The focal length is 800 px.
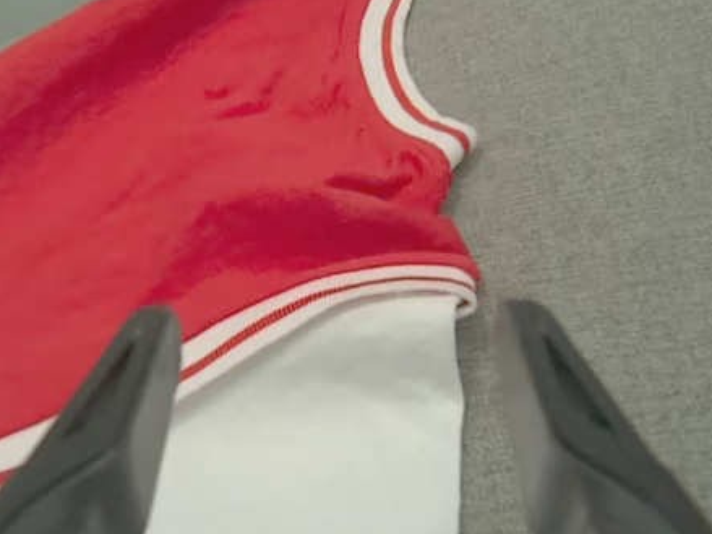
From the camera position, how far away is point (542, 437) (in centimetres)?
8.8

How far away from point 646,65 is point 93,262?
18.0 cm

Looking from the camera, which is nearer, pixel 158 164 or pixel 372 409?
pixel 372 409

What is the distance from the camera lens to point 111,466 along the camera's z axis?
0.080 metres

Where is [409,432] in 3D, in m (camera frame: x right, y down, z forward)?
(0.012, 0.036, 0.176)

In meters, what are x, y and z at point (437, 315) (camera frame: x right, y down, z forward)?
(0.018, 0.011, 0.184)

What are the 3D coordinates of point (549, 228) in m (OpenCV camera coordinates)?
(0.050, -0.010, 0.211)

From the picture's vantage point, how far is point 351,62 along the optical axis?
28.4 cm

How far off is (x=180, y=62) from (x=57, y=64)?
0.155 feet

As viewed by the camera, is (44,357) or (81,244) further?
(81,244)

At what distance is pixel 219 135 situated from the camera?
0.268 m

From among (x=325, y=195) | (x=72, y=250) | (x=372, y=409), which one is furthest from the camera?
(x=72, y=250)

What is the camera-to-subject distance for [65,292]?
0.236m

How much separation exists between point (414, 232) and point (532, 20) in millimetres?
126

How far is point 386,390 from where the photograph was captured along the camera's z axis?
0.605 feet

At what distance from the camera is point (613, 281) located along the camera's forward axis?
0.637ft

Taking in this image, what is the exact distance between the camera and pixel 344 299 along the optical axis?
0.189 metres

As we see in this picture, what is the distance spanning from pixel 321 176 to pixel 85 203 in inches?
3.59

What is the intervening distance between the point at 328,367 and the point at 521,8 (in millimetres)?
173

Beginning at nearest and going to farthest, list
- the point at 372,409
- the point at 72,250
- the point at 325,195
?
the point at 372,409
the point at 325,195
the point at 72,250

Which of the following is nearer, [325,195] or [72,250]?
[325,195]

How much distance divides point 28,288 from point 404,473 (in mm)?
138

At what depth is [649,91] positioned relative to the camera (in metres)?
0.240
